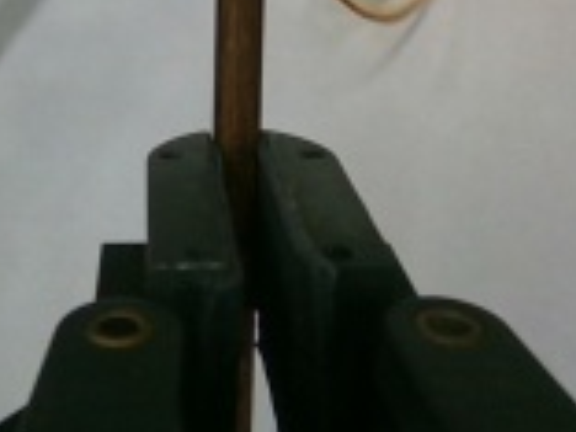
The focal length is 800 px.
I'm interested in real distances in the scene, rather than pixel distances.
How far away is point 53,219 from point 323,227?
0.358ft

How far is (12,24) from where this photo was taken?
17.8 centimetres

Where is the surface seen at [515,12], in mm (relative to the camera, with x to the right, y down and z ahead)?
(53, -48, 195)

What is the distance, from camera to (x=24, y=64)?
0.177m

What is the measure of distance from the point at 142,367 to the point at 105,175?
0.120m

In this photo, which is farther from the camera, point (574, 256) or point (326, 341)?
point (574, 256)

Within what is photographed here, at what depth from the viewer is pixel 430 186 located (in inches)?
7.48

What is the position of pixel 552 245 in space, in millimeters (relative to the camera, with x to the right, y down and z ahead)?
(59, 6, 193)

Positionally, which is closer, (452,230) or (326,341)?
(326,341)

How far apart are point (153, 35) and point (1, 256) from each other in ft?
0.202

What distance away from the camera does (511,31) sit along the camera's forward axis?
0.639 feet

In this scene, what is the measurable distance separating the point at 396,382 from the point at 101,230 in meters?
0.122

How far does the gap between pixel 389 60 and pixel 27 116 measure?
85mm

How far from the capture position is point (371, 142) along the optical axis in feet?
0.618

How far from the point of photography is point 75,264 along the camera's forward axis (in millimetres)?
177

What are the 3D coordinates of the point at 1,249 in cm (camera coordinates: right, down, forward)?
(-6.4, 0.8, 17.5)

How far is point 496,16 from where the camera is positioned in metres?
0.194

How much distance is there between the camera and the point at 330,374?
0.250 ft

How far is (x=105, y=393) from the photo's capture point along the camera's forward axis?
2.42 inches

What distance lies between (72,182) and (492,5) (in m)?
0.107

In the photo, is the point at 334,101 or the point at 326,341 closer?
the point at 326,341
